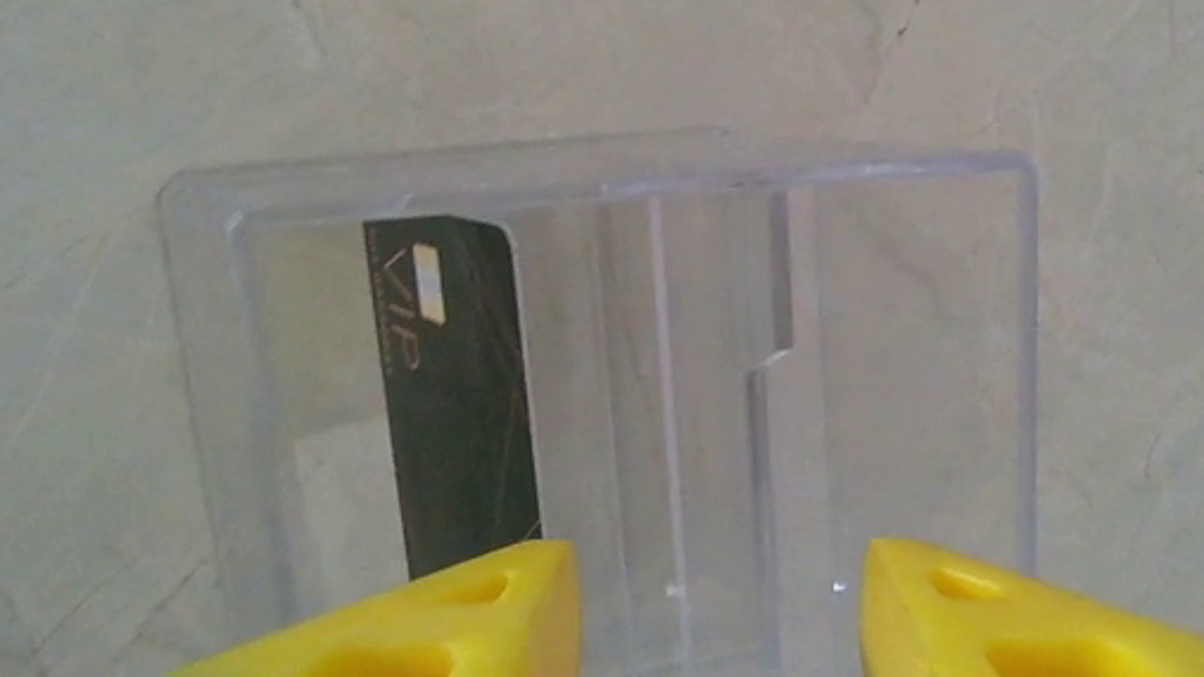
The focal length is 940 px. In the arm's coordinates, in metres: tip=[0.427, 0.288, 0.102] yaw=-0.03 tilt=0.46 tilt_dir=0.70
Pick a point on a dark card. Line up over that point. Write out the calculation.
Dark card: pixel (457, 376)
Spot straight below the gripper: (560, 363)
Offset right in the picture ≈ -0.020 m
Offset up in the picture ≈ 0.007 m
Picture right, in the arm's axes = (cos(yaw), sin(yaw)) = (cos(-0.03), sin(-0.03)) = (1.000, -0.030)
Picture up, in the arm's axes = (-sin(yaw), cos(yaw)) = (0.030, 1.000)
Move = offset right · picture right + offset up · picture up = -0.020 · (1.000, -0.030) + 0.007 · (0.030, 1.000) = (-0.020, 0.008) m
New position = tip + move = (0.427, 0.288) + (-0.020, 0.008) = (0.407, 0.296) m
Length of the move = √((-0.020)² + 0.008²) = 0.022 m
Already lined up (within 0.02 m)? 0.022 ≥ 0.02, so no
